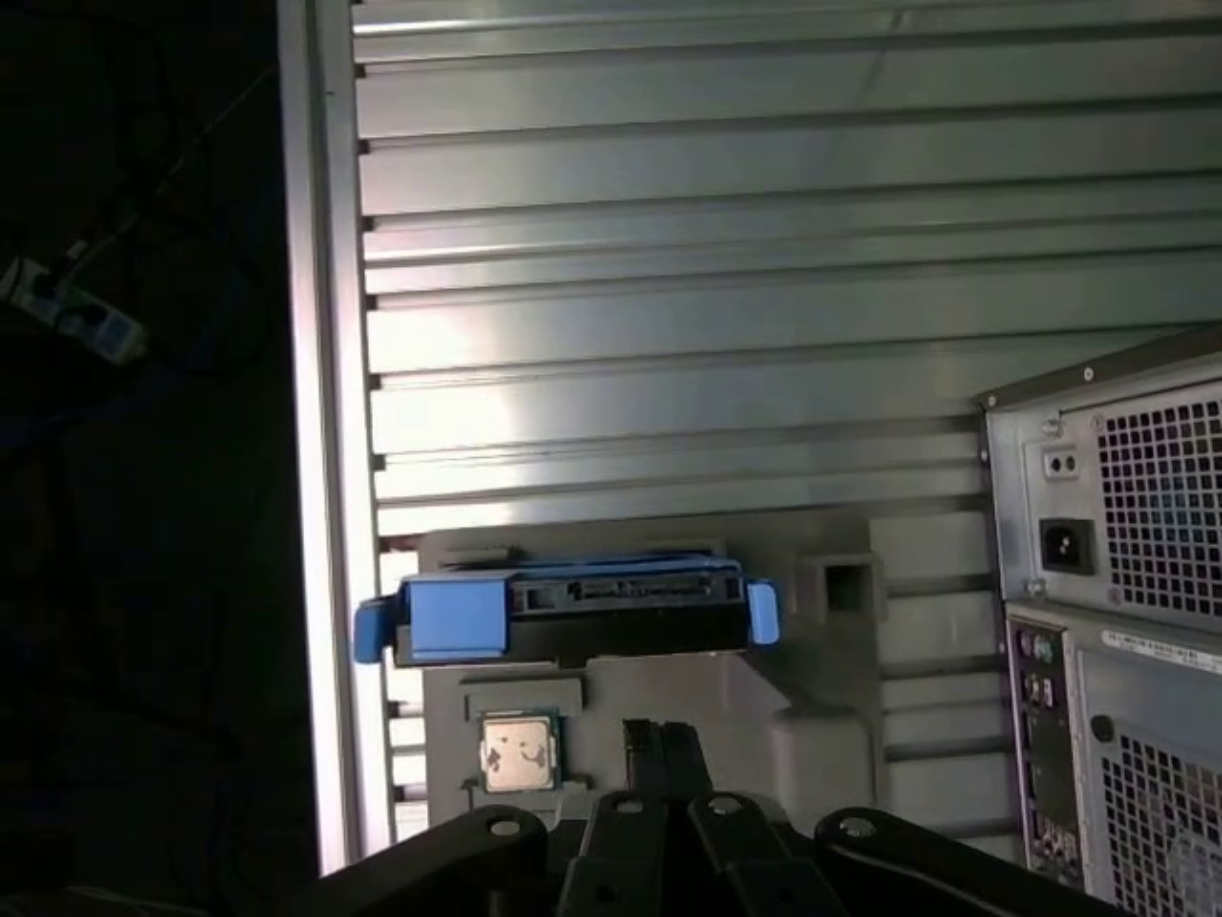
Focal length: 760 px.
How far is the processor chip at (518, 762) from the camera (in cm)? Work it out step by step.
Physical size ≈ 3.5 cm
Edge pixels: (518, 715), (518, 791)
Apparent size = 791 − 715 = 76 px
Distance = focal length × physical size / apparent size = 760 × 3.5 / 76 = 35.0 cm
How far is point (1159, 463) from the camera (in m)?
0.276
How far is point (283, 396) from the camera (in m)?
1.188
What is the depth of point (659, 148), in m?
0.381
